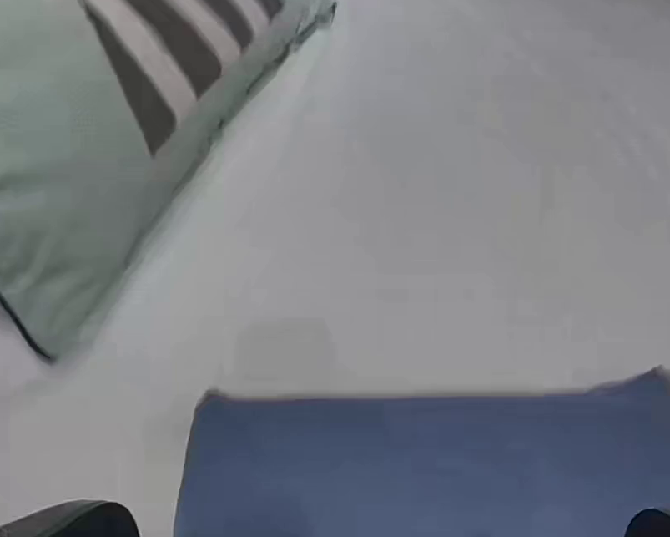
[INFO] viewer distance to the spot at [612, 225]: 11.5in.
[INFO] camera-to-spot at [105, 349] distance: 10.2in.
[INFO] range to the spot at [495, 320]: 10.2in.
[INFO] the spot at [647, 382] depth from viewpoint: 9.0in.
[INFO] the spot at [36, 229] distance from the spot at [612, 225]: 14.4in.
